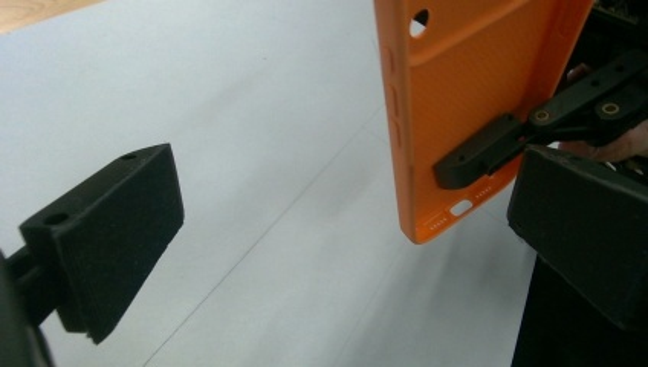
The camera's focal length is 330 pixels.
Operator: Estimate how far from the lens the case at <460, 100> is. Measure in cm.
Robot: 12.8
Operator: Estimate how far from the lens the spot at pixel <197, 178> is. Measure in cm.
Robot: 26.3
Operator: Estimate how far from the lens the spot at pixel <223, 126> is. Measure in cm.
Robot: 29.7
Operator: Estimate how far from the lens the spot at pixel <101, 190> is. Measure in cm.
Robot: 6.6
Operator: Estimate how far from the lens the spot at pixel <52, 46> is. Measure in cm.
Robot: 29.9
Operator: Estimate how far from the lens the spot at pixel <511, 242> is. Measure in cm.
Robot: 30.3
